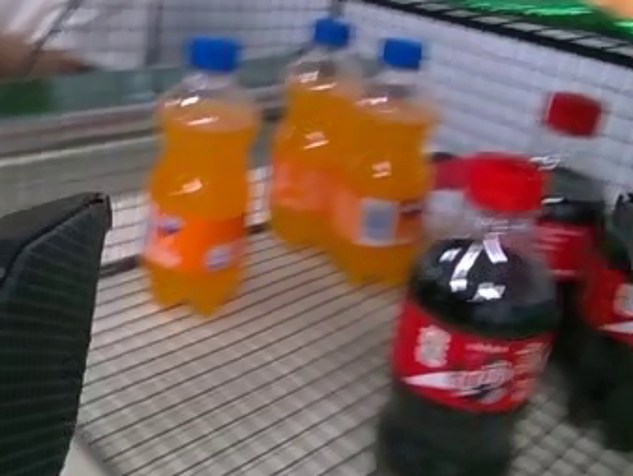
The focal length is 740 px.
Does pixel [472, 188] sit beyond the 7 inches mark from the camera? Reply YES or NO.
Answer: YES
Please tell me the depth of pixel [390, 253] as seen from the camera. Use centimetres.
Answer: 53.3 centimetres, roughly.
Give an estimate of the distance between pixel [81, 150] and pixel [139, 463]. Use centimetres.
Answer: roughly 32.6 centimetres
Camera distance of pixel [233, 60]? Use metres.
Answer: It's about 0.444 metres away.
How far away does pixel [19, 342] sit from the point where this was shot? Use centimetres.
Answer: Approximately 7.1 centimetres.
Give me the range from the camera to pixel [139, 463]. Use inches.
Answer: The depth is 13.9 inches.
